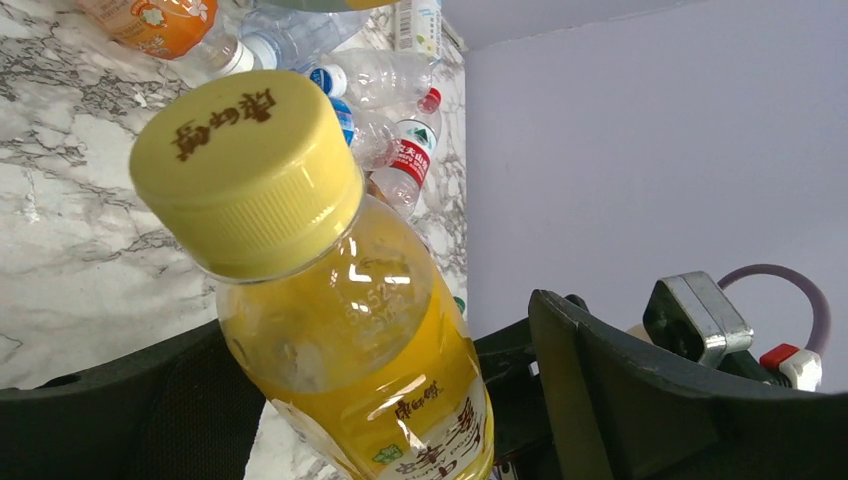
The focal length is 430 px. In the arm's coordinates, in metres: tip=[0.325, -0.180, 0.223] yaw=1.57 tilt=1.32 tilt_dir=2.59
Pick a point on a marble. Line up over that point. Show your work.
Marble: pixel (104, 289)
Spot straight below the gripper: (63, 295)
Error right in the picture ≈ 0.021 m
Error up in the picture ≈ 0.003 m
Picture right, in the arm's axes = (cos(yaw), sin(yaw)) = (cos(1.57), sin(1.57)) = (0.001, 1.000)
Picture up, in the arm's axes = (-sin(yaw), cos(yaw)) = (-1.000, 0.001)
Move = error right · picture right + error up · picture up = 0.021 · (0.001, 1.000) + 0.003 · (-1.000, 0.001) = (-0.003, 0.021) m
Goal = tip + move = (0.325, -0.180) + (-0.003, 0.021) = (0.322, -0.159) m
Distance to move = √((-0.003)² + 0.021²) = 0.021 m
Lined up before the move (within 0.02 m)? 0.021 ≥ 0.02, so no
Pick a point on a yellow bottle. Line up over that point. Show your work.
Yellow bottle: pixel (351, 347)
Spot straight below the gripper: (63, 295)
Error right in the picture ≈ -0.063 m (measured parallel to the ground, though from here the point appears right of the landing spot)
Error up in the picture ≈ -0.007 m
Picture right, in the arm's axes = (cos(yaw), sin(yaw)) = (cos(1.57), sin(1.57)) = (0.001, 1.000)
Picture up, in the arm's axes = (-sin(yaw), cos(yaw)) = (-1.000, 0.001)
Move = error right · picture right + error up · picture up = -0.063 · (0.001, 1.000) + (-0.007) · (-1.000, 0.001) = (0.007, -0.063) m
Goal = tip + move = (0.325, -0.180) + (0.007, -0.063) = (0.332, -0.243) m
Distance to move = √(0.007² + (-0.063)²) = 0.063 m
Lined up before the move (within 0.02 m)? 0.063 ≥ 0.02, so no
